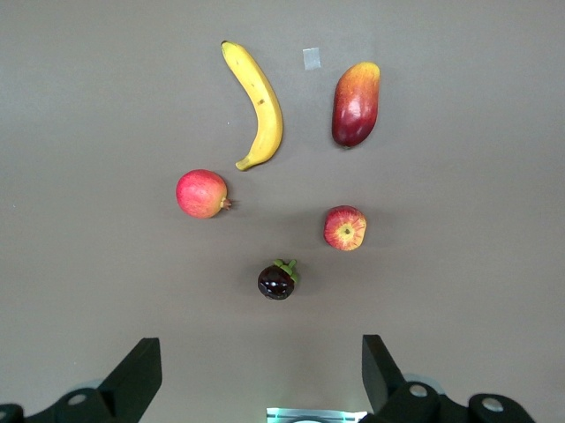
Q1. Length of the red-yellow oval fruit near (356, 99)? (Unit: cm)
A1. That's around 11.6 cm.

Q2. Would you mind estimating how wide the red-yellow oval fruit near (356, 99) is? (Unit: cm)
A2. 6.2 cm or so.

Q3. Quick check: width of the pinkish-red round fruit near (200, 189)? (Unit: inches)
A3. It measures about 3.0 in.

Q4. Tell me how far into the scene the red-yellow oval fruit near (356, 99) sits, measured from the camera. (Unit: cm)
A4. The depth is 47.0 cm.

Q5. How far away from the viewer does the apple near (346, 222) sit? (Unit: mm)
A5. 511 mm.

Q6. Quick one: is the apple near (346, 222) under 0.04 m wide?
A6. nope

